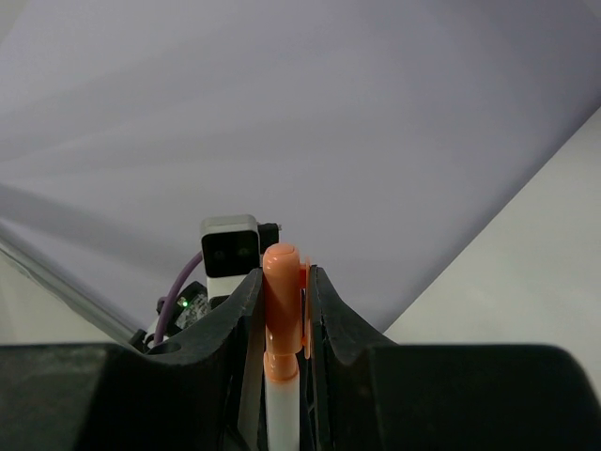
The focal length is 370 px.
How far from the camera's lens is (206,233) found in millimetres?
261

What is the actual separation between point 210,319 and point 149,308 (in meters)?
0.75

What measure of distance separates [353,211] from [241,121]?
0.887ft

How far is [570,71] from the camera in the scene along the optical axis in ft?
2.15

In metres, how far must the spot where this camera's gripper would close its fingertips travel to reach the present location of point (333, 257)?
0.60

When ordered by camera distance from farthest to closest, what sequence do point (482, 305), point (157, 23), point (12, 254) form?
1. point (12, 254)
2. point (157, 23)
3. point (482, 305)

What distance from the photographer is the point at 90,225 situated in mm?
731

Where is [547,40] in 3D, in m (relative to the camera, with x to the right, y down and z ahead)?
(0.430, -0.329, 0.645)

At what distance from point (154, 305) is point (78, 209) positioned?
242 millimetres

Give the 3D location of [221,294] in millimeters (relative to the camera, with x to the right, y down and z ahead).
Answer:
(-58, 48, 267)

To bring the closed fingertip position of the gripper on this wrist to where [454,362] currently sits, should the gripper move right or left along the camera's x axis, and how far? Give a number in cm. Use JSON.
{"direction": "right", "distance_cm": 1.9}

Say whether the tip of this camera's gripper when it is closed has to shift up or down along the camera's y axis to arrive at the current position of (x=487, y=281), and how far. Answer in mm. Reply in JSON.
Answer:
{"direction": "down", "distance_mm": 67}

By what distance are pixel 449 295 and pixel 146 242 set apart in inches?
23.08

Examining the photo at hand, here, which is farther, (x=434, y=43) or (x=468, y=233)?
(x=468, y=233)

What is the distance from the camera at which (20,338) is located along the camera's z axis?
0.75 meters

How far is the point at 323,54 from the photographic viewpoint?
65.7 centimetres

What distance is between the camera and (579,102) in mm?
667

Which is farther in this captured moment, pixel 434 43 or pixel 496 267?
pixel 434 43

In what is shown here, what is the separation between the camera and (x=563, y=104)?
66.9 centimetres

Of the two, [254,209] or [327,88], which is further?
[254,209]

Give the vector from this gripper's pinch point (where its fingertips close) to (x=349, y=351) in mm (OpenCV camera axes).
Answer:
(10, -8, -116)

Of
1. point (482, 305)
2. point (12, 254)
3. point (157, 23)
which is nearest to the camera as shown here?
point (482, 305)

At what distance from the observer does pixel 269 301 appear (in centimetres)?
10.7

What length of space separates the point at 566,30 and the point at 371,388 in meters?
0.84

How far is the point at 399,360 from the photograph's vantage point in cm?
3.3

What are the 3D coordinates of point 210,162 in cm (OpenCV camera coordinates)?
(-17.3, -12.5, 70.1)

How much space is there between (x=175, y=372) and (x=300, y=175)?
26.92 inches
